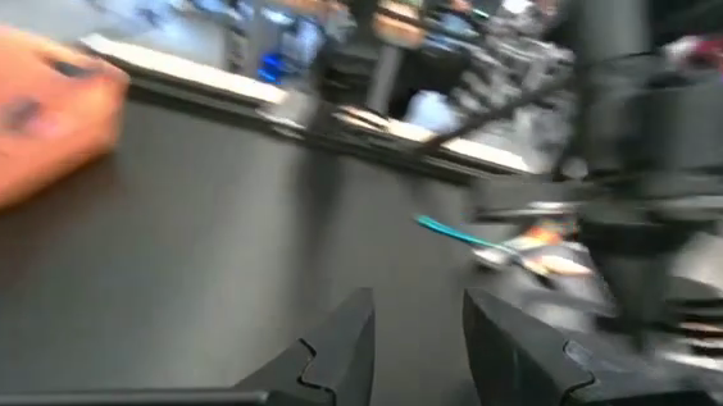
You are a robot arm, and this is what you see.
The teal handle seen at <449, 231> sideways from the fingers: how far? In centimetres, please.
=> The horizontal offset in the image from the tool tip to the teal handle seen at <449, 231> is 7.0 centimetres to the right.
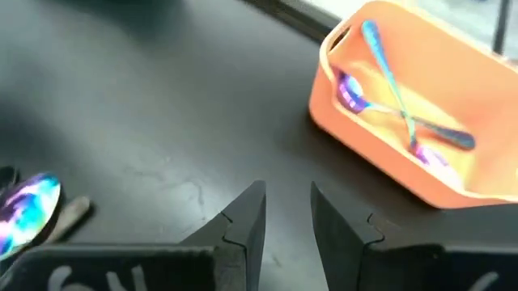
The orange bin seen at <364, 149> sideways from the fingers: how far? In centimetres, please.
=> The horizontal offset in the image from the tool tip to the orange bin seen at <364, 149> is 8.5 centimetres to the right.
